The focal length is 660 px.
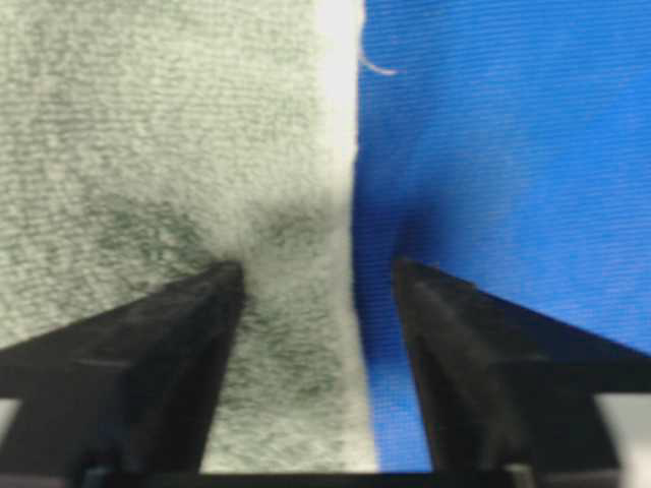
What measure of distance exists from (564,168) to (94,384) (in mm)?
124

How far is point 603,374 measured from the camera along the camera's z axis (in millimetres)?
85

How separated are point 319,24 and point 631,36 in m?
0.075

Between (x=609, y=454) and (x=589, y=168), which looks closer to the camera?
(x=609, y=454)

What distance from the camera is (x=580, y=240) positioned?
164mm

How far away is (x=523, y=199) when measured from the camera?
0.532 ft

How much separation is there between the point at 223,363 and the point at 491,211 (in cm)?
7.4

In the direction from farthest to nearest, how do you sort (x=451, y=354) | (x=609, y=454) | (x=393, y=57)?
1. (x=393, y=57)
2. (x=451, y=354)
3. (x=609, y=454)

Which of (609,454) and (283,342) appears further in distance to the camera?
(283,342)

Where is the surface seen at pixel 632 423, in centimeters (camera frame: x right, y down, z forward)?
(3.7, 2.0, 7.8)

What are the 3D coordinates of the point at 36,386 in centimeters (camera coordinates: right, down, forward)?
(-3.5, 1.6, 8.1)

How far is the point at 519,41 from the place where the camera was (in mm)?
156

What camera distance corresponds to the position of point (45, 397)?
8.0 centimetres

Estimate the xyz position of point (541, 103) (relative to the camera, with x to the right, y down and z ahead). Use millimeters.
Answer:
(53, -36, 159)

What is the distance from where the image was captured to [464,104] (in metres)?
0.158

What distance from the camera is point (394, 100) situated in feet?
0.512

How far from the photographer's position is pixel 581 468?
0.254 feet

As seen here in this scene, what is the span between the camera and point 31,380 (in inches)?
3.25

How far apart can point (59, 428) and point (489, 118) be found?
0.120 meters

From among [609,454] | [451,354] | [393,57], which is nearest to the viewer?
[609,454]

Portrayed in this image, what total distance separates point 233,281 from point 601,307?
0.303 feet

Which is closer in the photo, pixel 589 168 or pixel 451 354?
pixel 451 354
